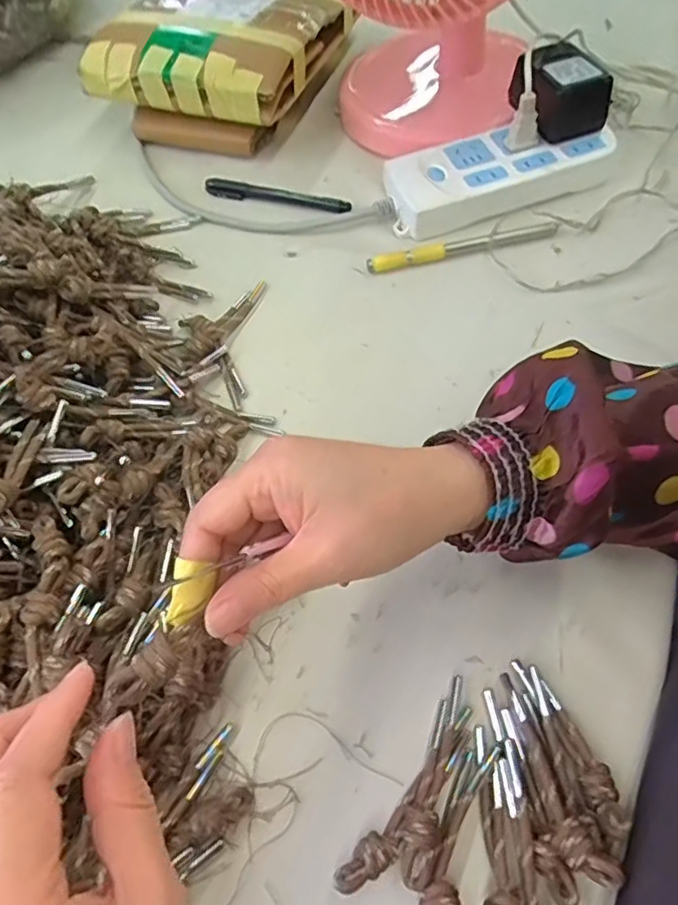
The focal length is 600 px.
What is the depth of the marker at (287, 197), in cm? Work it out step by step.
Edge pixels: (204, 186), (352, 208)
Real span across the line of sight ≈ 12.9 cm
Span in the image = sqrt((352 - 204)^2 + (208 - 186)^2) = 150 px
Depth = focal length * real span / span in the image = 600 * 12.9 / 150 = 51.6 cm
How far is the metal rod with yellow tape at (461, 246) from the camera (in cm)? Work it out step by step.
Edge pixels: (366, 267), (558, 226)
Real span across the line of sight ≈ 15.2 cm
Span in the image = sqrt((558 - 366)^2 + (267 - 226)^2) = 196 px
Depth = focal length * real span / span in the image = 600 * 15.2 / 196 = 46.5 cm
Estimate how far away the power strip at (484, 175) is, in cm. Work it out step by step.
Edge pixels: (392, 202), (615, 138)
Real span across the line of sight ≈ 19.0 cm
Span in the image = sqrt((615 - 392)^2 + (202 - 138)^2) = 232 px
Depth = focal length * real span / span in the image = 600 * 19.0 / 232 = 49.1 cm
